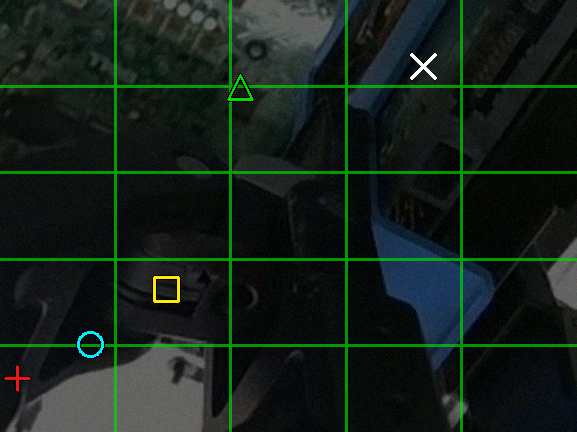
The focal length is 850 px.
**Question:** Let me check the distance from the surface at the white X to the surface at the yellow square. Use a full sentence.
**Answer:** From the surface at the white X to the surface at the yellow square it is 0.060m.

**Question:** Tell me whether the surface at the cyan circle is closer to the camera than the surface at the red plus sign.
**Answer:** No

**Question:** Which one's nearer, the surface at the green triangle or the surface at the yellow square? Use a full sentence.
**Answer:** The nearer to the camera, of the surface at the green triangle and the surface at the yellow square, is the surface at the yellow square.

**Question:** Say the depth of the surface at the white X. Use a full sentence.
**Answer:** Seen from the camera, the surface at the white X lies at a depth of 0.141m.

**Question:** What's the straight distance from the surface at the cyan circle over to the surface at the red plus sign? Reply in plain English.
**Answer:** Straight-line distance, the surface at the cyan circle to the surface at the red plus sign: 0.032m.

